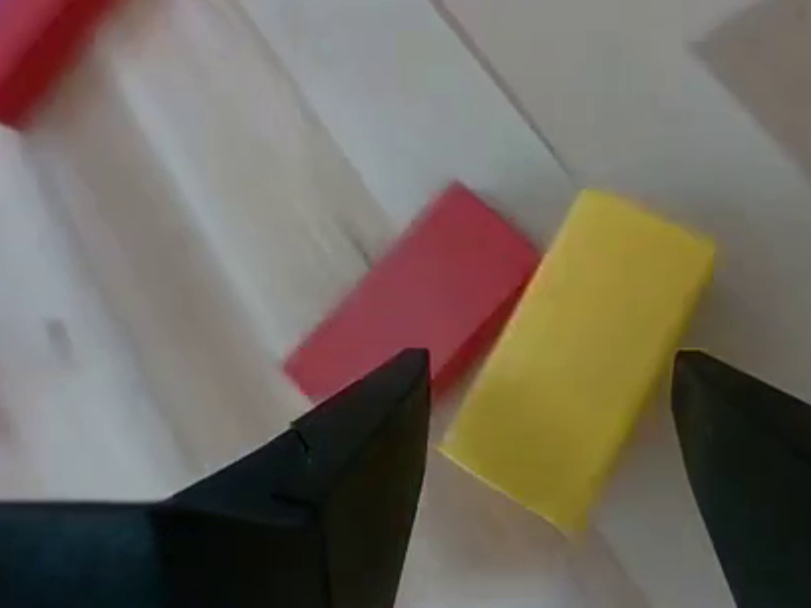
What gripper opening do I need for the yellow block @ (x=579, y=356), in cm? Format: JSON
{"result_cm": 3.0}
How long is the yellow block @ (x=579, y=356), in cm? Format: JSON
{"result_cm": 6.0}
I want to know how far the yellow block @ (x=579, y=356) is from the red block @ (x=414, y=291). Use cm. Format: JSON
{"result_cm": 4.3}
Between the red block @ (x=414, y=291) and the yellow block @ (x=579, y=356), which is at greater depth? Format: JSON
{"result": "red block"}
